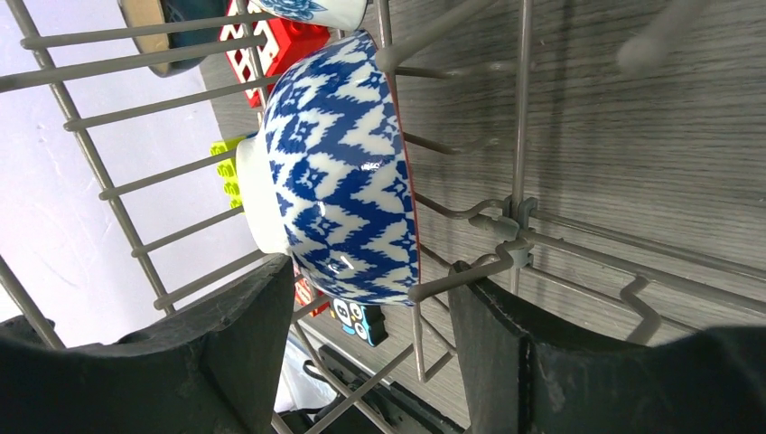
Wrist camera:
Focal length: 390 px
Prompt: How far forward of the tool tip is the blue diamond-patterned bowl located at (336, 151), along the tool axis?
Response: Approximately 0.9 cm

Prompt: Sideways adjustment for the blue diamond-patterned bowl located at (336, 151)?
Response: Left by 0.9 cm

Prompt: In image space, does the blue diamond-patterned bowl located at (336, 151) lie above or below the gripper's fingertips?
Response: Above

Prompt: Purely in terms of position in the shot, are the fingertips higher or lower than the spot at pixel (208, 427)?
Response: Higher

